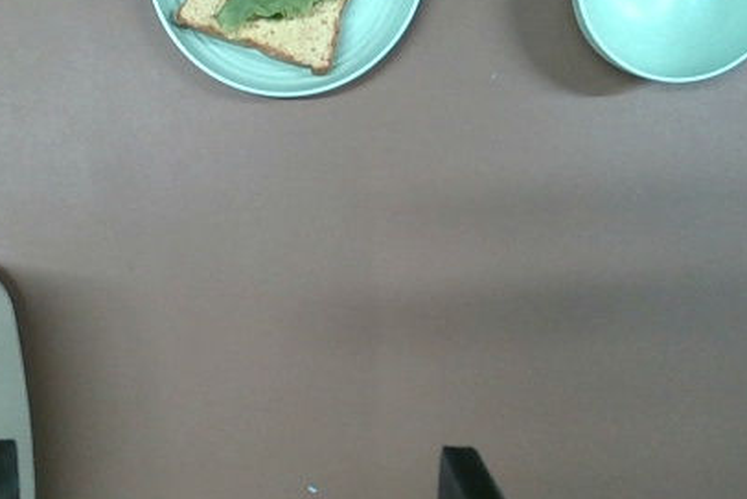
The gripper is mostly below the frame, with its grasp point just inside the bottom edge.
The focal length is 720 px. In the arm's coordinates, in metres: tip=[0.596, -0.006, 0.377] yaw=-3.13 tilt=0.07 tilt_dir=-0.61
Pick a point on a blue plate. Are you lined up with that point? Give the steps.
Blue plate: at (385, 0)
Spot straight below the gripper: (289, 273)
Gap right in the picture: about 0.072 m
Gap up in the picture: about 0.198 m
Picture right, in the arm's axes = (cos(yaw), sin(yaw)) = (cos(-3.13), sin(-3.13)) = (-1.000, -0.012)
Picture up, in the arm's axes = (-sin(yaw), cos(yaw)) = (0.012, -1.000)
Move = gap right * picture right + gap up * picture up = 0.072 * (-1.000, -0.012) + 0.198 * (0.012, -1.000) = (-0.070, -0.199) m
New position = tip + move = (0.596, -0.006) + (-0.070, -0.199) = (0.526, -0.205) m
Length of the move = sqrt((-0.070)^2 + (-0.199)^2) = 0.211 m
Lined up (within 0.02 m)? 0.211 >= 0.02, so no
